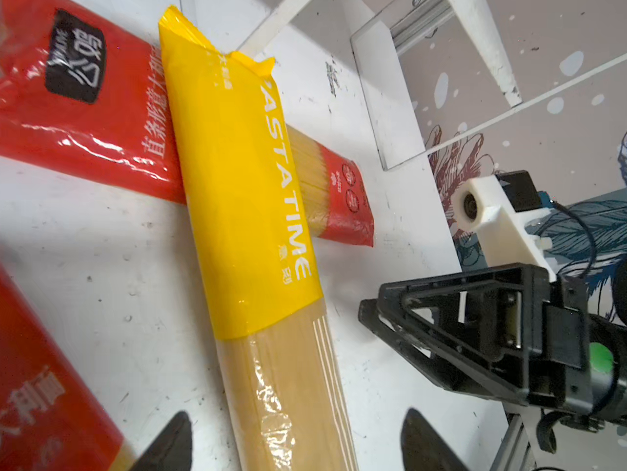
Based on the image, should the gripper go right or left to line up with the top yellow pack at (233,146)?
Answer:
Left.
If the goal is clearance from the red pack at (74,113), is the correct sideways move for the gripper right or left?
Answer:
Right.
